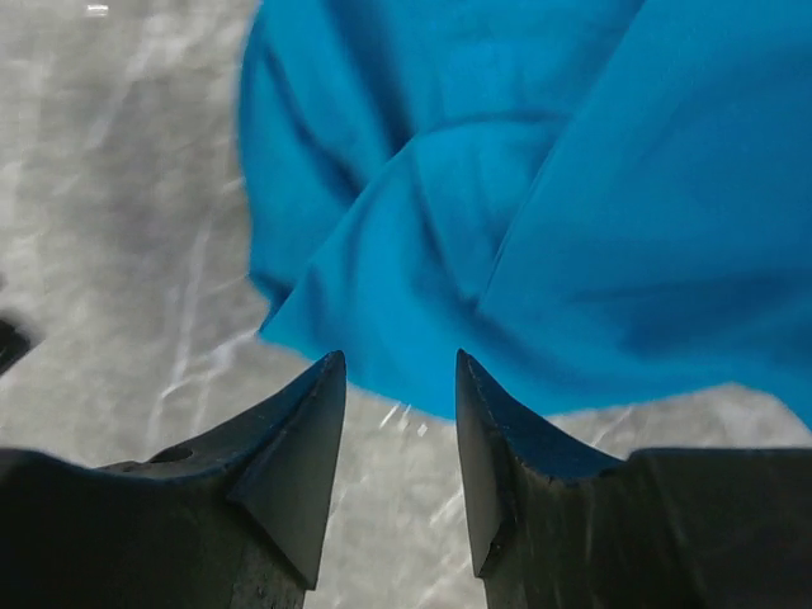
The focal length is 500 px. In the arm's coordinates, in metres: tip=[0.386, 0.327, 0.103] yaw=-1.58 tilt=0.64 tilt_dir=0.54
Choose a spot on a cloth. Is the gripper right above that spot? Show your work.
Cloth: pixel (556, 189)
Going straight down, the gripper lands at: (456, 304)
Gap right in the image ≈ 0.036 m
Gap up in the image ≈ 0.047 m
Image right, in the arm's axes = (cos(yaw), sin(yaw)) = (cos(-1.58), sin(-1.58)) = (-0.009, -1.000)
Image up, in the arm's axes = (-sin(yaw), cos(yaw)) = (1.000, -0.009)
Move = gap right × image right + gap up × image up = 0.036 × (-0.009, -1.000) + 0.047 × (1.000, -0.009) = (0.047, -0.036) m
New position = tip + move = (0.386, 0.327) + (0.047, -0.036) = (0.433, 0.291) m
Distance to move = √(0.047² + (-0.036)²) = 0.059 m
Lined up (within 0.02 m)? 0.059 ≥ 0.02, so no
